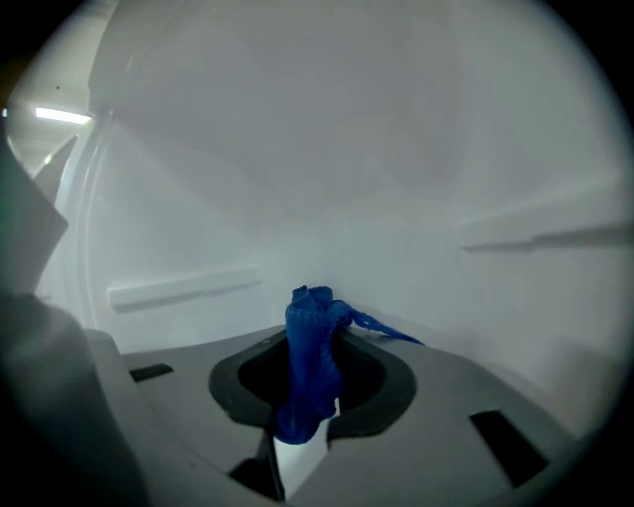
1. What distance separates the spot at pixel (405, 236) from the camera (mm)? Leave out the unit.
117
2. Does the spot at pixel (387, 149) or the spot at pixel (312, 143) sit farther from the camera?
spot at pixel (312, 143)
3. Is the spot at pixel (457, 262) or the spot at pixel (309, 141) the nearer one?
spot at pixel (457, 262)
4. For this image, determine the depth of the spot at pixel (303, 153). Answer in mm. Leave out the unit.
144
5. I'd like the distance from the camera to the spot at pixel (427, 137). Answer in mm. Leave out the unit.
95
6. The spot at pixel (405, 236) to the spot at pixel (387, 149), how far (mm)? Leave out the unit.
80
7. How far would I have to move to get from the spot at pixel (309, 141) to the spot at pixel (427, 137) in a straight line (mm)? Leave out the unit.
116
